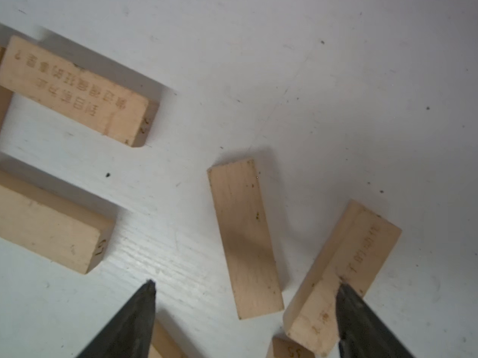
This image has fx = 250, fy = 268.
**Question:** I need to point straight at the light-tan wooden block at x=6, y=206. How much left/right, how much up/down? Report lengths in cm.
**Answer:** left by 11.9 centimeters / up by 0.9 centimeters

**Question:** Is the plain block at x=359, y=244 at a distance of less than 10 centimeters from the tips of the gripper fingers?
**Answer:** yep

**Question:** Depth of the light-tan wooden block at x=6, y=206 from the viewer? Report lengths in cm.
**Answer:** approx. 12.8 centimeters

